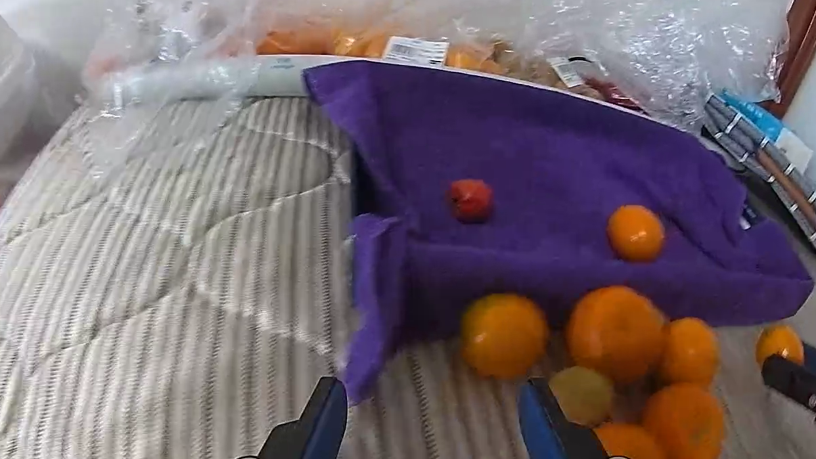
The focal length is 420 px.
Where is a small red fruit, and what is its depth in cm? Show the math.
Pixel: (471, 198)
Opposite edges: (470, 179), (470, 223)
Apparent size = 223 - 179 = 44 px
Actual size ≈ 2.3 cm
Depth = focal length * actual size / apparent size = 420 * 2.3 / 44 = 22.0 cm
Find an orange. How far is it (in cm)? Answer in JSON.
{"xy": [685, 418], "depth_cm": 13.1}
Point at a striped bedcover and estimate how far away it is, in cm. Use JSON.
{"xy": [137, 319], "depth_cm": 14.5}
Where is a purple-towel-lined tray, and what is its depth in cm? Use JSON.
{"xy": [558, 158], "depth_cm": 29.3}
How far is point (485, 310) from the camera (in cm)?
15.2
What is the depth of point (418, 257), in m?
0.149
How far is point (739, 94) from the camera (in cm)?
33.5
